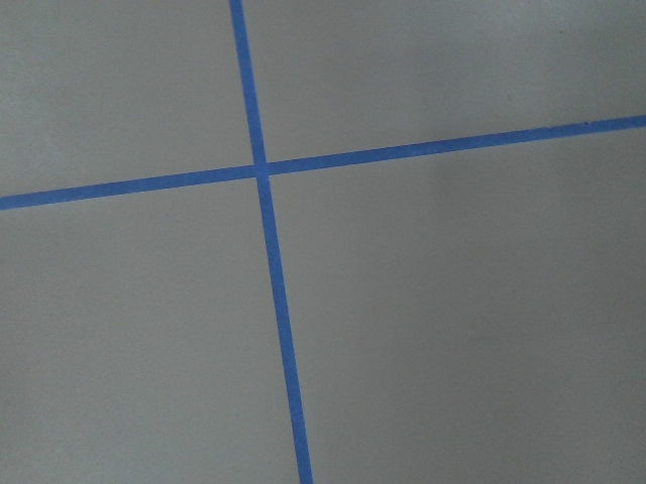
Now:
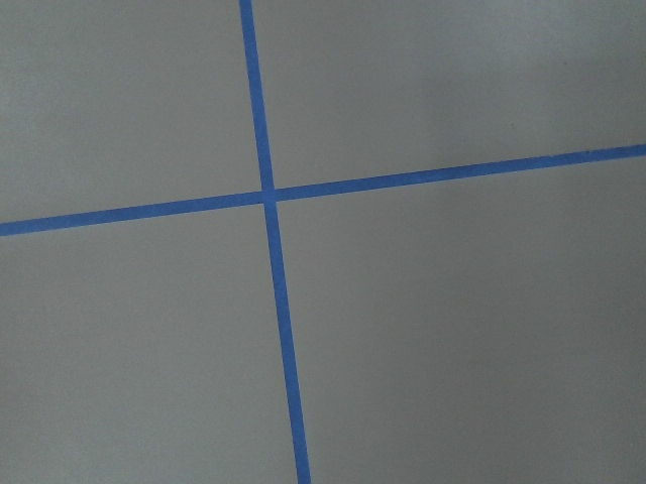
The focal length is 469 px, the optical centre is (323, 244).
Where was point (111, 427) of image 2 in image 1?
[152, 389]
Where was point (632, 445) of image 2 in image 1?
out of view
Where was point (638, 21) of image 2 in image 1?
out of view
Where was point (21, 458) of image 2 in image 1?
[60, 414]
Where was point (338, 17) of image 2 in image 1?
out of view
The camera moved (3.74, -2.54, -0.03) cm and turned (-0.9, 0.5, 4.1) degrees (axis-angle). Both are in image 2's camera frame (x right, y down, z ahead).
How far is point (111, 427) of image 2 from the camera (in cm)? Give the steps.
Match in image 1: (152, 389)
Lens distortion: small
Corrected for the turn = (152, 389) rotated by (0.9, -0.5, -4.1) degrees = (159, 393)
Shift in x = 159 − 111 = 48 px
Pixels from centre = 159 − 323 = -164 px
Depth = (focal length × move right − pixels from centre × move ahead) ÷ shift = (469 × 3.74 − (-164) × (-0.03)) ÷ 48 = (1754.06 − 4.92) ÷ 48 = 1749.14 ÷ 48 = 36.4 cm
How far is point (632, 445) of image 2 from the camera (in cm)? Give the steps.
Match in image 1: out of view, so can't triangulate
Estimated depth ≈ 37.7 cm
